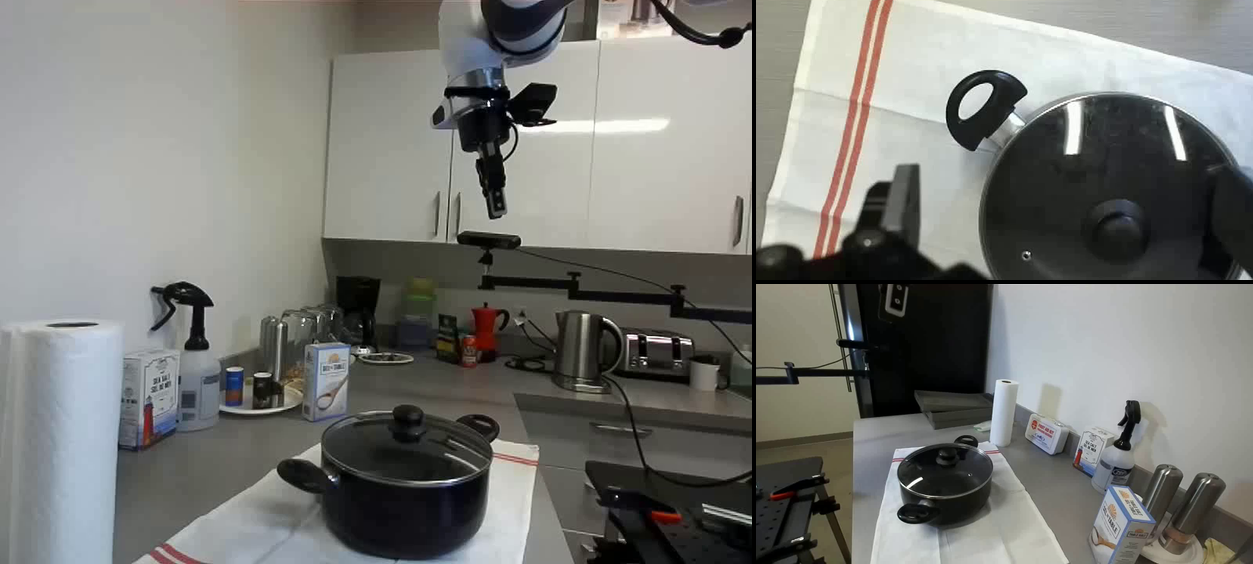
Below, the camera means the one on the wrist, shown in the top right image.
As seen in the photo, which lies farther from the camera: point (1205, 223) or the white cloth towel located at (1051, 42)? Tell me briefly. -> Probably the white cloth towel located at (1051, 42).
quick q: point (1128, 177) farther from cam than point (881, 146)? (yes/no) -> No
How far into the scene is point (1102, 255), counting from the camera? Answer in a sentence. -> I'd estimate 52 cm.
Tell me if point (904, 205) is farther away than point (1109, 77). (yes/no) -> No
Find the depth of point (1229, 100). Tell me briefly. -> Close to 61 cm.
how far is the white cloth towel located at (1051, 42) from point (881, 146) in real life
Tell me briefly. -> roughly 24 cm
